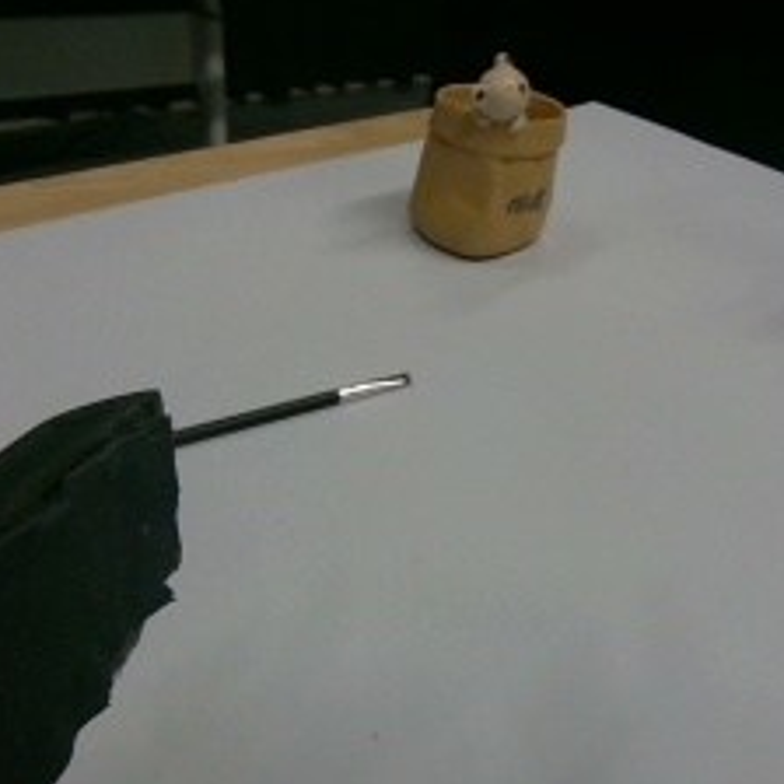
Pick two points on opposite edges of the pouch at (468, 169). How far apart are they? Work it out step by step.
True size ≈ 7.7 cm
Edge pixels: (420, 160), (554, 185)
Size in pixels = sqrt((554 - 420)^2 + (185 - 160)^2) = 136 px
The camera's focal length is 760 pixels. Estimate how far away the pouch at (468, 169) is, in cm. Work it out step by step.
Depth = focal length * true size / size in pixels = 760 * 7.7 / 136 = 43.0 cm
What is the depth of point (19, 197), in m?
0.454
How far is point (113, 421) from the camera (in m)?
0.079
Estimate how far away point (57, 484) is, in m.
0.069
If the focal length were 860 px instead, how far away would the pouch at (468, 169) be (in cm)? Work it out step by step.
Depth = focal length * true size / size in pixels = 860 * 7.7 / 136 = 48.7 cm
